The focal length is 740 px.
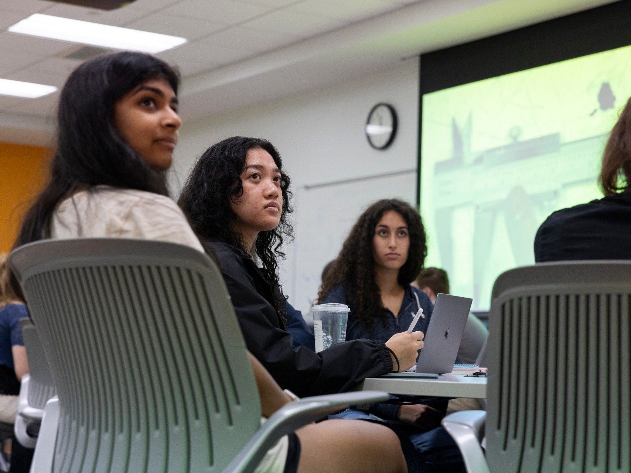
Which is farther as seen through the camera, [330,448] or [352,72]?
[352,72]

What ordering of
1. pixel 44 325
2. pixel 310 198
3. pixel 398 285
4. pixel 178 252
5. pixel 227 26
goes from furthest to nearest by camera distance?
pixel 310 198
pixel 227 26
pixel 398 285
pixel 44 325
pixel 178 252

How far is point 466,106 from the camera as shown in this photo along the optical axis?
19.7ft

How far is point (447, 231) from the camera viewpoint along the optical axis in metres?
6.15

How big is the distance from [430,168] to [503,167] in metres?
0.71

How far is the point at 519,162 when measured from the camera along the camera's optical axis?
565 cm

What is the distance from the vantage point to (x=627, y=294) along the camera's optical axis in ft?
3.57

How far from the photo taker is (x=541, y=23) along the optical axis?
5517mm

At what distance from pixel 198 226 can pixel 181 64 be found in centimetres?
547

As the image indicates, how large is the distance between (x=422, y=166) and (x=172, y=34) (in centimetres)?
241

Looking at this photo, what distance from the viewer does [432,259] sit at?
629cm

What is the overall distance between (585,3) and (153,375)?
4.86 meters

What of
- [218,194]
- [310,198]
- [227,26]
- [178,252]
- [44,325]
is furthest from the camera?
[310,198]

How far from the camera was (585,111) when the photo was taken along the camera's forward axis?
5.24m

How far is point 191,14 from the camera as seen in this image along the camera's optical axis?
586 centimetres

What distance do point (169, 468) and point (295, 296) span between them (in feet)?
20.8

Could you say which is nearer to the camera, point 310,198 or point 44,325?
point 44,325

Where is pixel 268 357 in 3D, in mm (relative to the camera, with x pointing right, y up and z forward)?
(-104, -266, 1638)

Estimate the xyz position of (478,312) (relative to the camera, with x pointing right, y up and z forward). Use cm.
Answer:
(127, -59, 579)

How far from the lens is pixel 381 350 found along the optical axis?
1781mm

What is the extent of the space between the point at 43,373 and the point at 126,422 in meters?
1.57

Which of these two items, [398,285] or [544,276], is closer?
[544,276]

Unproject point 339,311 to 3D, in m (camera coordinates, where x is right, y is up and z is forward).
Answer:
(0.07, -0.21, 2.05)
